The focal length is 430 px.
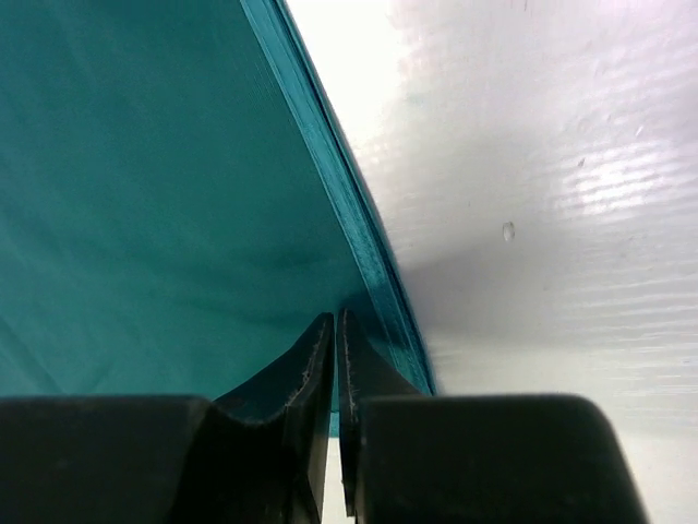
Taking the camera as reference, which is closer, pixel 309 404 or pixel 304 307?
pixel 309 404

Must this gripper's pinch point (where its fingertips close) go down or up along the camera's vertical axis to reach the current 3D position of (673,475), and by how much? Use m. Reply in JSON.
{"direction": "down", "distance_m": 0.051}

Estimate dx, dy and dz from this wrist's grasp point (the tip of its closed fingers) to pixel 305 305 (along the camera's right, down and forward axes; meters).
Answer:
(-0.011, -0.005, 0.003)

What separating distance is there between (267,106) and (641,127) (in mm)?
98

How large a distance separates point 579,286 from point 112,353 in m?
0.191

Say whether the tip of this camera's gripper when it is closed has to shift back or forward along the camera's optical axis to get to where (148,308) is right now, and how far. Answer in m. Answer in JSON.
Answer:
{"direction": "forward", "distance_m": 0.028}

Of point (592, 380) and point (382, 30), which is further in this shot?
point (592, 380)

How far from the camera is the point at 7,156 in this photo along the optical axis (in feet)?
0.530

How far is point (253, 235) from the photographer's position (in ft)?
0.476

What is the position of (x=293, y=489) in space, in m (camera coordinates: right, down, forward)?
(-0.008, 0.033, 0.062)

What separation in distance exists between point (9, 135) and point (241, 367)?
0.122 metres

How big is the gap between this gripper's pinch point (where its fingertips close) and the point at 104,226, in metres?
0.097

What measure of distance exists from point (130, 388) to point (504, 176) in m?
0.188

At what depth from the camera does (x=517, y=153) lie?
0.369 feet

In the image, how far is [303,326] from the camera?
157mm

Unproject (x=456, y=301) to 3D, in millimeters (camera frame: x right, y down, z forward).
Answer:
(34, 12, 139)

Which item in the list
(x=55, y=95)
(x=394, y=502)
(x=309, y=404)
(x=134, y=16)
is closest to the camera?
(x=394, y=502)

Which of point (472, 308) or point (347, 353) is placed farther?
point (472, 308)

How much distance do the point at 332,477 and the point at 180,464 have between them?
30 mm

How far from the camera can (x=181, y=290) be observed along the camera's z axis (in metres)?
0.167

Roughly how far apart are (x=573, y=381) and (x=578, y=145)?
0.249 ft

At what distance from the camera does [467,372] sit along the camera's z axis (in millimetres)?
150

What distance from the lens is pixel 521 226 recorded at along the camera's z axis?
0.396ft

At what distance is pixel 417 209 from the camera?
0.421ft

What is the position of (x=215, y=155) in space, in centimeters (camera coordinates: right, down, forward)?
(-4.3, -3.5, 13.7)

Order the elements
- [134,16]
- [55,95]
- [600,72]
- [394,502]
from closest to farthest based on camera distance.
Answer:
[394,502]
[600,72]
[134,16]
[55,95]

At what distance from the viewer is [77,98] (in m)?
0.143
